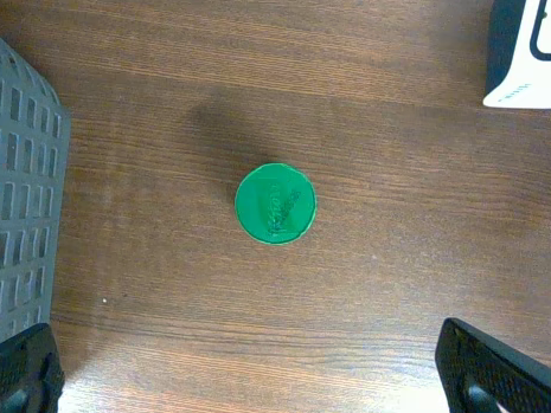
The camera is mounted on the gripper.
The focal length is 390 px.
What distance is the spot at pixel 209,58 from the camera at? Roughly is fine.
From the lens, the spot at pixel 209,58 is about 40cm away.
What distance is the spot at pixel 347,210 from the camera at? Roughly is fine.
From the lens, the spot at pixel 347,210 is about 40cm away.
What distance is the spot at pixel 148,154 from the camera at? Roughly is fine.
From the lens, the spot at pixel 148,154 is about 39cm away.
What distance is the spot at pixel 359,331 from the camera at? Roughly is fine.
From the lens, the spot at pixel 359,331 is about 39cm away.
